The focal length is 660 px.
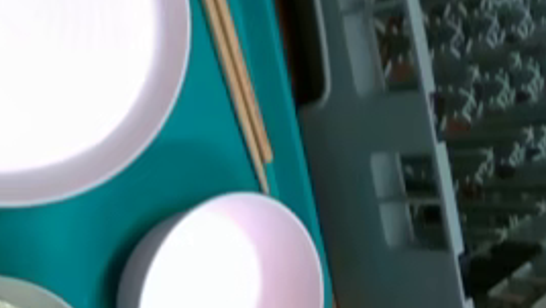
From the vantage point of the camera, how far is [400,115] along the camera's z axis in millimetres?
386

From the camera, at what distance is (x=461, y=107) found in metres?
0.513

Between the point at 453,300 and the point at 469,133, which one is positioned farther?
the point at 469,133

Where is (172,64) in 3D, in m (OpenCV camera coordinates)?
(-0.055, -0.049, 0.362)

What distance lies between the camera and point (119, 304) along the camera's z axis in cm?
34.3

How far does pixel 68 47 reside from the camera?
0.339 m

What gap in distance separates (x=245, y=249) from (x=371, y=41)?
143 millimetres

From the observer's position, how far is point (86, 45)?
0.345 m

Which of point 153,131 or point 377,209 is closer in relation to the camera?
point 153,131

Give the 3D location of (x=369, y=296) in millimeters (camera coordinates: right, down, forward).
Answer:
(65, 95, 439)

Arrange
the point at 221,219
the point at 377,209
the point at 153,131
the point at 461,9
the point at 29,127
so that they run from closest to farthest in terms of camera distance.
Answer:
the point at 29,127 < the point at 153,131 < the point at 221,219 < the point at 377,209 < the point at 461,9

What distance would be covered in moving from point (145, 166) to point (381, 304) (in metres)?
0.181

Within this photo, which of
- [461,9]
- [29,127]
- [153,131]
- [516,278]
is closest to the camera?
[29,127]

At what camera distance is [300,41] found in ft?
1.425

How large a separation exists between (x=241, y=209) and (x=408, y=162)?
105 mm

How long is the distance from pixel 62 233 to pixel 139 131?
0.212 feet

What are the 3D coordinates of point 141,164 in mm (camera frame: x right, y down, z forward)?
(-72, 6, 366)

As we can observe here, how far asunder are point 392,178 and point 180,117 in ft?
0.436

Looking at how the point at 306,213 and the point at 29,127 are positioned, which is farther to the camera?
the point at 306,213

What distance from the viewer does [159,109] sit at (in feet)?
1.166

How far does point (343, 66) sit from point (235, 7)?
0.248ft

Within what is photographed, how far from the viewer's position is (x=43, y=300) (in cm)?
28.8

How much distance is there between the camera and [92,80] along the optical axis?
1.137 feet
